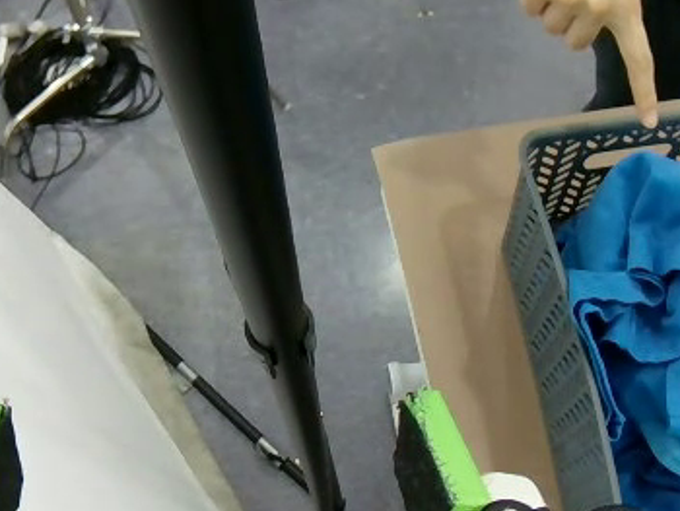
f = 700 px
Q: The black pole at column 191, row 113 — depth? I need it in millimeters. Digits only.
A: 160
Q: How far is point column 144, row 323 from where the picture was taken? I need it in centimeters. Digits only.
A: 148.7
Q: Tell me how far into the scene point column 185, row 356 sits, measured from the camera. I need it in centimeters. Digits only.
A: 148.1
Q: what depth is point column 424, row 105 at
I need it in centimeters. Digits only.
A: 175.5
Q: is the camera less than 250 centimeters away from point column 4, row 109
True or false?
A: true
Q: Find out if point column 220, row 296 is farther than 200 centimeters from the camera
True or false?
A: false
